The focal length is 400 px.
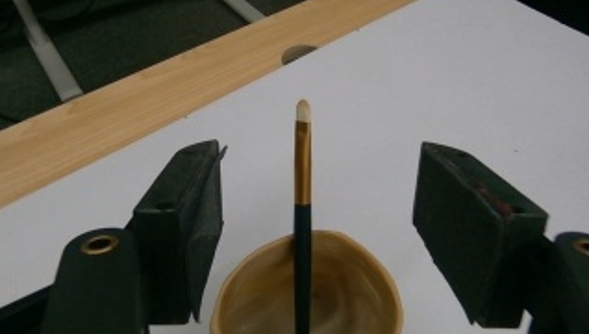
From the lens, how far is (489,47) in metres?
0.403

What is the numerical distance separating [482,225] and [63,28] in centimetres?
178.5

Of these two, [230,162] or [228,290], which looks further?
[230,162]

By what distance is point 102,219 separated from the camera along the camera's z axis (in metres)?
0.266

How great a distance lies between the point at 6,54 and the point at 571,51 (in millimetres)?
1681

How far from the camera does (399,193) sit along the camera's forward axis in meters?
0.293

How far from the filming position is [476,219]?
79 millimetres

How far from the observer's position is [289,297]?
0.763 feet

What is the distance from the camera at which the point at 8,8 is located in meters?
1.570

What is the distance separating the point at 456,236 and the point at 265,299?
0.152m

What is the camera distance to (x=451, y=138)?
32.8 cm

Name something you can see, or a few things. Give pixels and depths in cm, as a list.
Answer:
- cup (350, 303): 21.3 cm
- brush (302, 173): 16.8 cm

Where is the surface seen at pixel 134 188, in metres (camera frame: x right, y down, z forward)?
(-0.114, 0.015, 0.283)

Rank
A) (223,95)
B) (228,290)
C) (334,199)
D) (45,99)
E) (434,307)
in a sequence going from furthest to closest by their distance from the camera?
(45,99) > (223,95) > (334,199) > (434,307) > (228,290)

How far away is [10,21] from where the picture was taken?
152.2 centimetres

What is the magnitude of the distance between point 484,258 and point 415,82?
31.3 centimetres

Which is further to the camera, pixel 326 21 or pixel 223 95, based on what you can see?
pixel 326 21

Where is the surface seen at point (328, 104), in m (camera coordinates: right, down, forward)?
(0.029, -0.053, 0.343)
